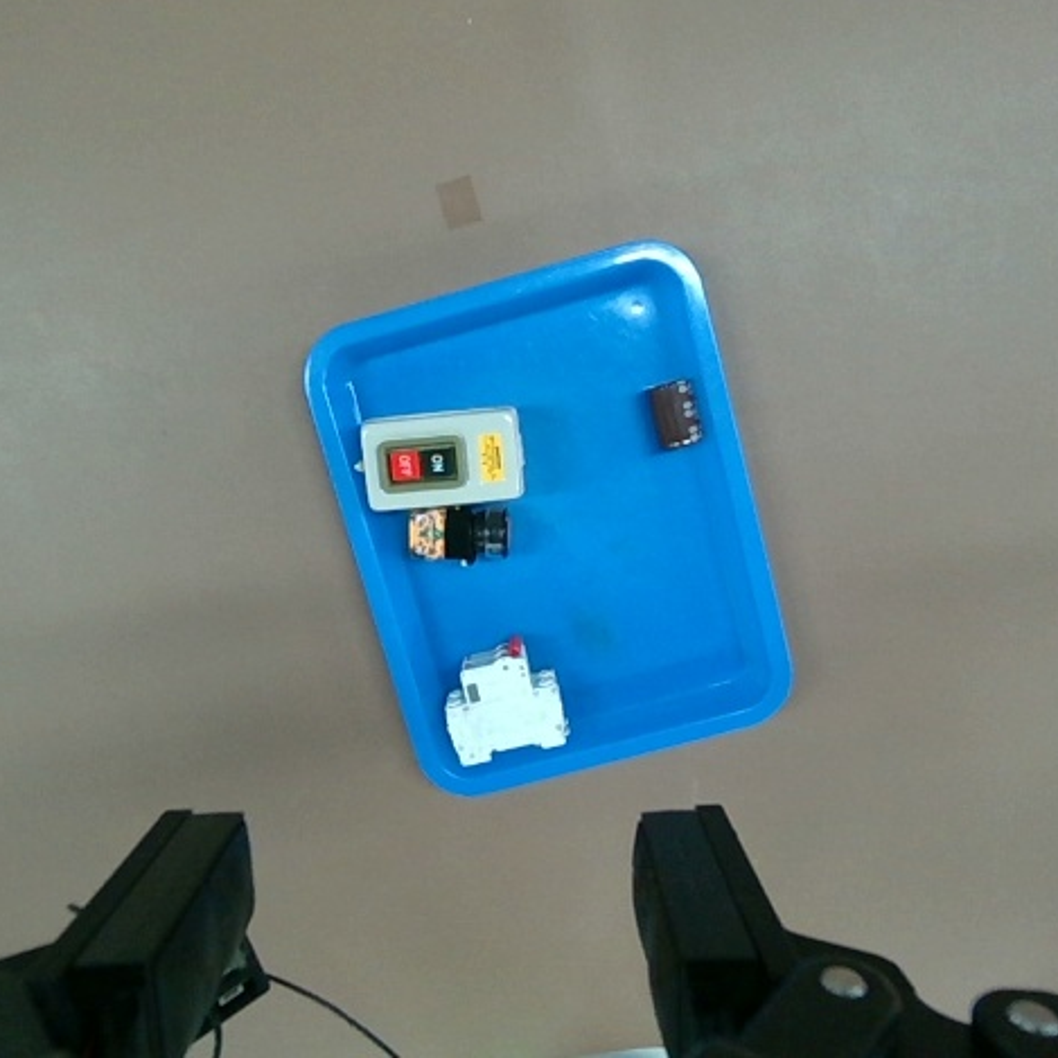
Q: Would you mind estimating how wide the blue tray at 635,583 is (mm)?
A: 261
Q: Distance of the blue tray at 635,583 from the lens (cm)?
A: 61.1
